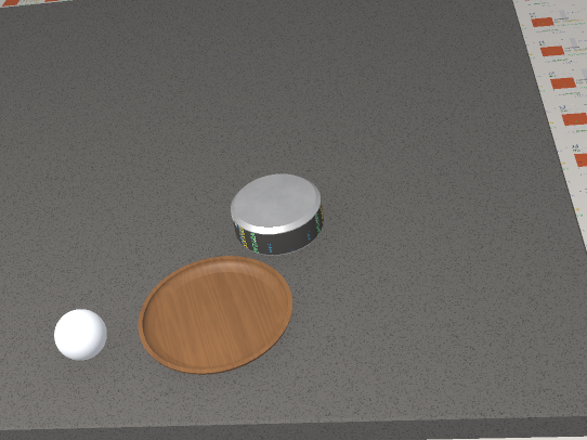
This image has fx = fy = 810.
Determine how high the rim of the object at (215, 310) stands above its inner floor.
0.3 in.

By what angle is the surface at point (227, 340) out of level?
0°.

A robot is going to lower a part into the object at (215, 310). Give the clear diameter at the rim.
5.0 in.

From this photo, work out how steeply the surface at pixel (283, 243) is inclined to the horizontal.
90°.

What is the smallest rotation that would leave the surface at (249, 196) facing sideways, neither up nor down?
90°.

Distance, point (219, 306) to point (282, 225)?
3.6 in.

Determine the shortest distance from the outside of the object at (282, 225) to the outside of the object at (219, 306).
0.5 in.

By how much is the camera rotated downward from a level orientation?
41°.

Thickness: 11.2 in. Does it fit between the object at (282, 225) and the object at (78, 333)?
No.

